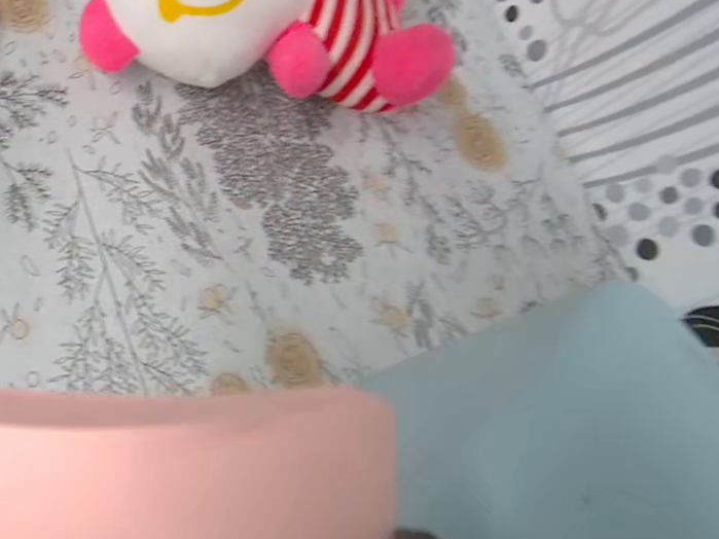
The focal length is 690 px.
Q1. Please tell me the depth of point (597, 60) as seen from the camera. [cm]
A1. About 50.8 centimeters.

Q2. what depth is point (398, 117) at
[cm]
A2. Roughly 46.4 centimeters from the viewpoint.

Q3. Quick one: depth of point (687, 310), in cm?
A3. Somewhere near 50.3 centimeters.

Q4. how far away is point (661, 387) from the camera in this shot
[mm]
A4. Depth: 238 millimeters.

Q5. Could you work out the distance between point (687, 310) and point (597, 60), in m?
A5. Approximately 0.151 meters.

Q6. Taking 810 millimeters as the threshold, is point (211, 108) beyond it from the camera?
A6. no

